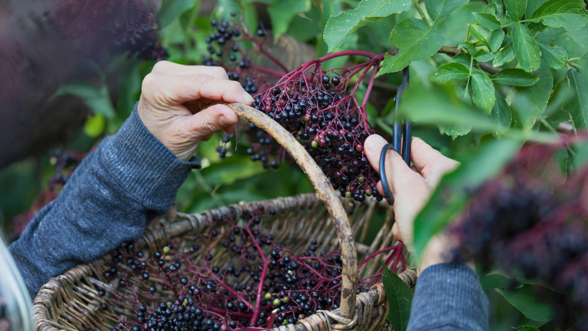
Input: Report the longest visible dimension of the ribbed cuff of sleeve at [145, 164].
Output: 10.0 cm.
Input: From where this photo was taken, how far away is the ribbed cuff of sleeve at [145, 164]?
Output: 61.5 cm.
